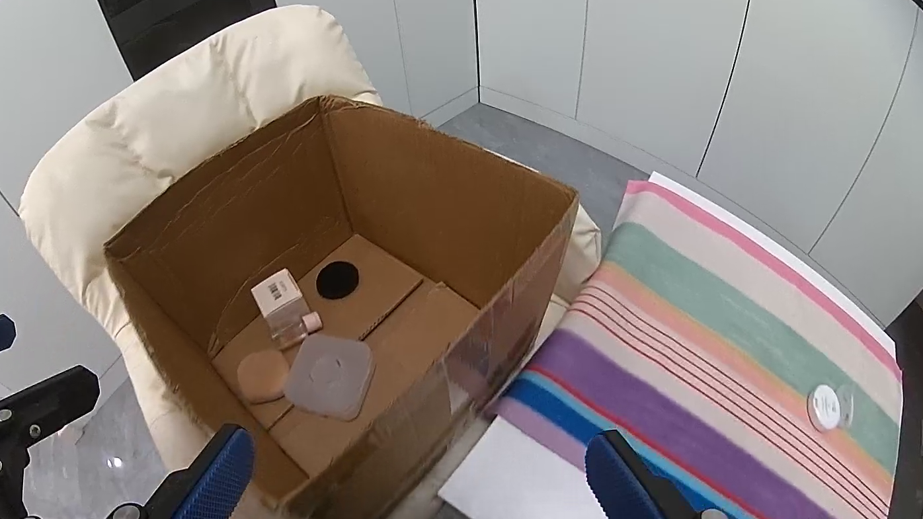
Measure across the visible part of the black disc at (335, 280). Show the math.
Actual size: about 5.7 cm
Opposite edges: (315, 280), (359, 280)
Size in the image = 359 - 315 = 44 px
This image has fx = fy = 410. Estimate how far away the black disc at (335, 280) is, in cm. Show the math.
Depth = focal length * actual size / size in the image = 410 * 5.7 / 44 = 53.1 cm
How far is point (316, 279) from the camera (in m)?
0.50
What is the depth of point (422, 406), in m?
0.22
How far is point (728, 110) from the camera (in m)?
0.79
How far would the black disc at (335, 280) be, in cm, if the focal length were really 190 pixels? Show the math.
Depth = focal length * actual size / size in the image = 190 * 5.7 / 44 = 24.6 cm
